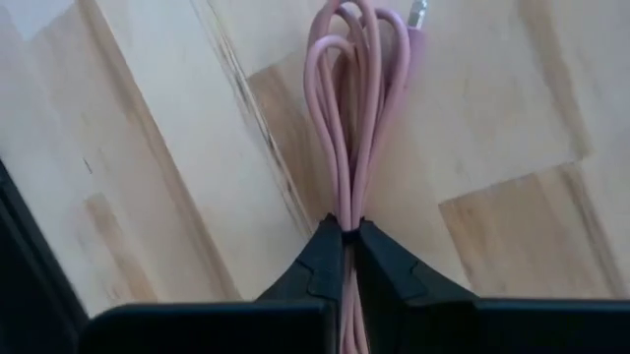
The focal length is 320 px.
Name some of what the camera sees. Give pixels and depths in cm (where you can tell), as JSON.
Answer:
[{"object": "coil", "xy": [346, 201], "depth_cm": 8.8}, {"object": "coiled pink USB cable", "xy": [359, 98]}]

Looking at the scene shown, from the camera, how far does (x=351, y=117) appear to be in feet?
0.29

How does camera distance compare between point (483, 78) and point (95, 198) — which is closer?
point (483, 78)

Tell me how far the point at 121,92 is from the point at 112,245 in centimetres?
5.2

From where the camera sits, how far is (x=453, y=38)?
7.5 centimetres

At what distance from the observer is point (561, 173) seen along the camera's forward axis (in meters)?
0.08

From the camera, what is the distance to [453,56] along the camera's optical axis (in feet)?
0.25

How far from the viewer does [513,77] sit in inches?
2.92

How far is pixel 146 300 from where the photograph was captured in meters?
0.11

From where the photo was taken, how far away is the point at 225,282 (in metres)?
0.10

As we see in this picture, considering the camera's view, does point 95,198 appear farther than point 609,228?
Yes

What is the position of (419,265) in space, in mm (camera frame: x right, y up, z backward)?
(22, -20, -71)

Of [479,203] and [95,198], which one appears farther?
[95,198]

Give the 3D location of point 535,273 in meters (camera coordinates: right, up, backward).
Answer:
(0.058, -0.026, -0.085)

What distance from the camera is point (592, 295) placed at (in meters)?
0.08

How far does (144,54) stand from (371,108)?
65 mm

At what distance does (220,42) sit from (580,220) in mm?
103

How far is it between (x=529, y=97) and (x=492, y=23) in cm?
1.9
